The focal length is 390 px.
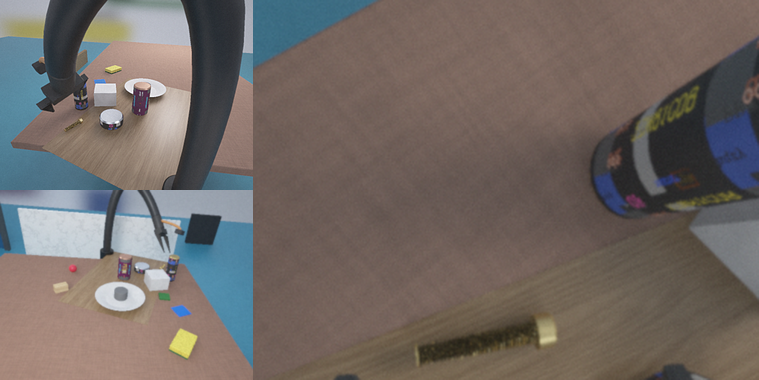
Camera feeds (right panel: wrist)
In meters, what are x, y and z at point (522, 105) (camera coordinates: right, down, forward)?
(0.011, -0.043, 0.224)

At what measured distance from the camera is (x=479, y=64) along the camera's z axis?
8.76 inches

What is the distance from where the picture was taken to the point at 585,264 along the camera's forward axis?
21.5cm

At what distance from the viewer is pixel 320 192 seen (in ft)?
0.644

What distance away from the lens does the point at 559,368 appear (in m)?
0.202

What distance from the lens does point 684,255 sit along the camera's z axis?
229 mm

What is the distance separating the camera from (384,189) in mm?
202

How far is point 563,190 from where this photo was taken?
22.1 cm

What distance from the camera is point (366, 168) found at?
20.2 centimetres

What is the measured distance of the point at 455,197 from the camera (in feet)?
0.682
